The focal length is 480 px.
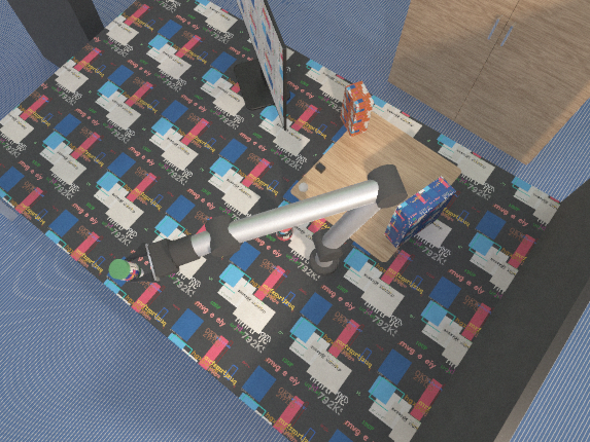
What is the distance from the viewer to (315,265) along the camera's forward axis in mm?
1507

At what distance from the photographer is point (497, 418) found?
880 millimetres

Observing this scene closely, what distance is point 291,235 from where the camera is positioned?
158.0cm

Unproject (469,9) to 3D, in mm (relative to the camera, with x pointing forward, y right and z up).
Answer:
(2103, 721, 880)

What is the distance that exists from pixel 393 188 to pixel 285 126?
60.4 cm

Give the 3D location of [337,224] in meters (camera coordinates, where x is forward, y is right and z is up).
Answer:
(1.298, 0.111, -0.010)

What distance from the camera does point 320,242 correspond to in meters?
1.38

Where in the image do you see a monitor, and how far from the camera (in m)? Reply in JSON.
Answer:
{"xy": [259, 37], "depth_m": 1.564}

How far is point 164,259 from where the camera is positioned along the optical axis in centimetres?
114.5

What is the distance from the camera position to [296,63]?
186.7 centimetres

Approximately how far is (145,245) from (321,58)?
2.00m

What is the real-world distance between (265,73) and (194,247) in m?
0.79

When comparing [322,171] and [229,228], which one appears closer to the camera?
[229,228]

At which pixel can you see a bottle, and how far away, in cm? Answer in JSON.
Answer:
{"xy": [125, 269], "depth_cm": 111.6}

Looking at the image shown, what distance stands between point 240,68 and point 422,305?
3.561ft

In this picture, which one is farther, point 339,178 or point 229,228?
point 339,178

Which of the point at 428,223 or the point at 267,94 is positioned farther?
the point at 267,94

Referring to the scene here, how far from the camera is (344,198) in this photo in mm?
1117

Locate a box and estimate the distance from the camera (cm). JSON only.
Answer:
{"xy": [356, 108], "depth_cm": 158.6}

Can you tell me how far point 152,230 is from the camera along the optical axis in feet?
5.19
